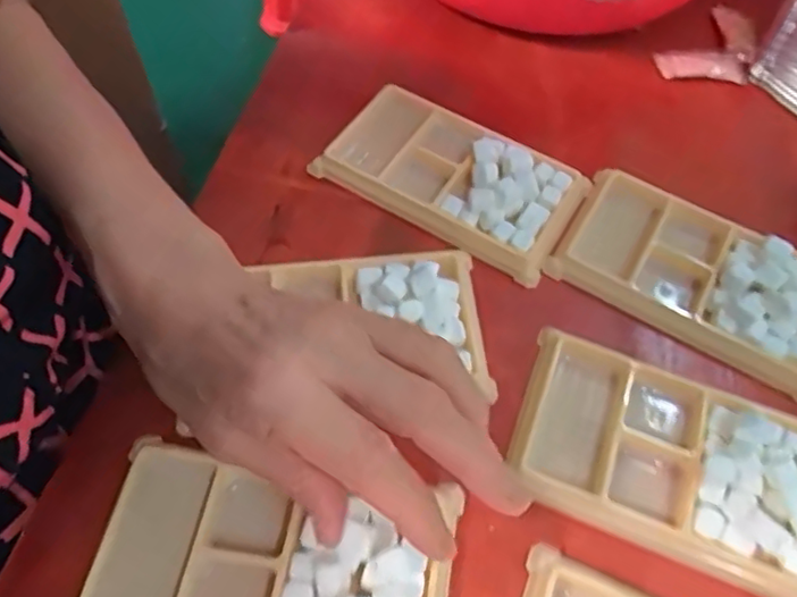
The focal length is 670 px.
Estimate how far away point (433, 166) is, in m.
0.356
